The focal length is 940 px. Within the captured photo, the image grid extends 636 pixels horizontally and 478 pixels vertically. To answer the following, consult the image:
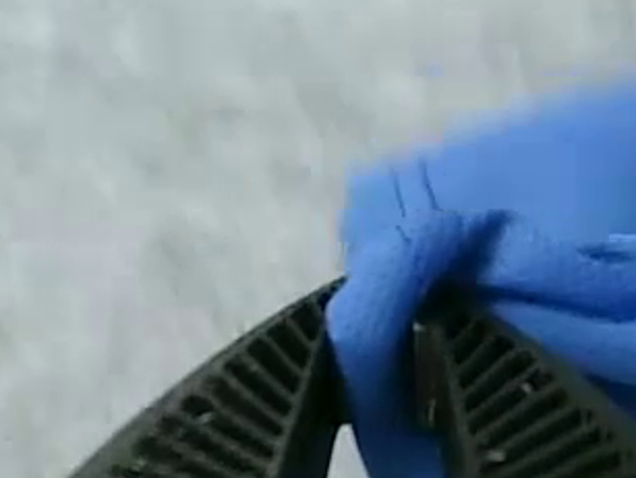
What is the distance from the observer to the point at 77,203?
0.248m

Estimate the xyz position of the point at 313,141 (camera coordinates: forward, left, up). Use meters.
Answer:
(0.226, 0.001, 0.023)

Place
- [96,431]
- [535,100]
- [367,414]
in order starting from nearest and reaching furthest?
1. [367,414]
2. [535,100]
3. [96,431]

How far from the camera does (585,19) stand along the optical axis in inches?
8.07

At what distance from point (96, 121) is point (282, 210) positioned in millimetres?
58

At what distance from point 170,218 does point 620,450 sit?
0.161 metres

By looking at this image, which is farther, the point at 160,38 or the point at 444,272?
the point at 160,38

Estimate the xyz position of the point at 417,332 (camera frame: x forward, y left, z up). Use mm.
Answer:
(121, -13, -12)

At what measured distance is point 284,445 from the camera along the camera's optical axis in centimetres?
9.8

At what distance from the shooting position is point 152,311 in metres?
0.236

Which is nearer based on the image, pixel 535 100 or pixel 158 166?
pixel 535 100

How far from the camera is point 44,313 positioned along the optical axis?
0.247 m

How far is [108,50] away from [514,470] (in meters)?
0.188

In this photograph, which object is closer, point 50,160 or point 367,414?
point 367,414

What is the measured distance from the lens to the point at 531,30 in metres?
0.209

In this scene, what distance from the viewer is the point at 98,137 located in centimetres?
24.8

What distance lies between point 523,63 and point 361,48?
0.131ft

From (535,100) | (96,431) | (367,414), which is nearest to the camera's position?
(367,414)

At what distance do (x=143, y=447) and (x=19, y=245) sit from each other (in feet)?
0.546

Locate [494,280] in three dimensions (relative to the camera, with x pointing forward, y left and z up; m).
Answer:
(0.131, -0.024, -0.006)

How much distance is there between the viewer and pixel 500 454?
9.5 cm

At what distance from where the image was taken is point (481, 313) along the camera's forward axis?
0.120m
